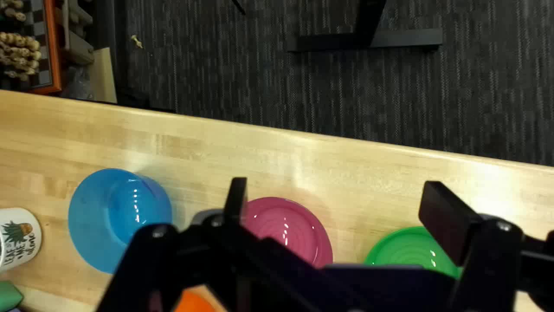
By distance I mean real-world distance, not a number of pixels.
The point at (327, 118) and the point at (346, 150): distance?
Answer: 967 mm or so.
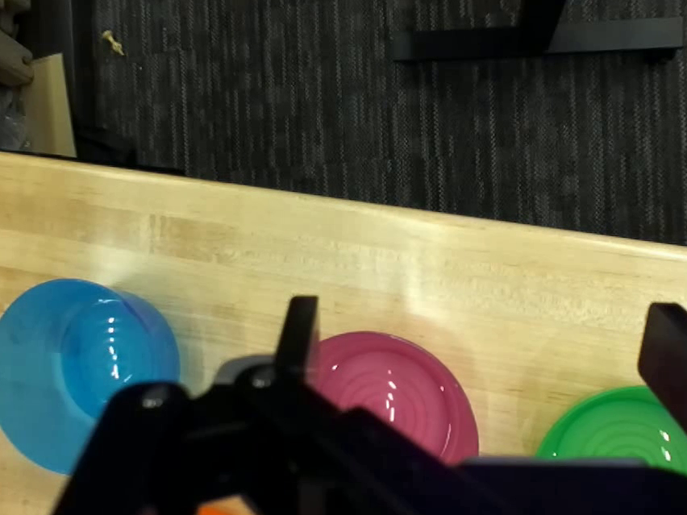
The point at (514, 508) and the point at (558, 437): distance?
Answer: 293 mm or so.
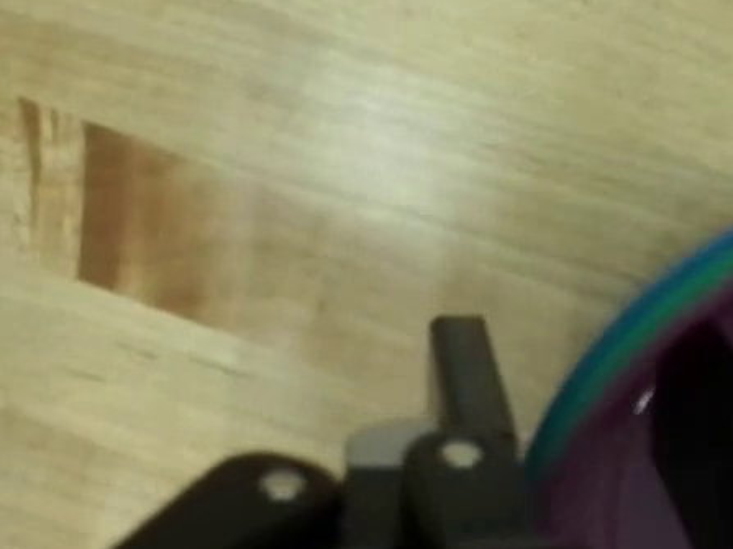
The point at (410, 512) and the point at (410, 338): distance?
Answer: 80 mm or so.
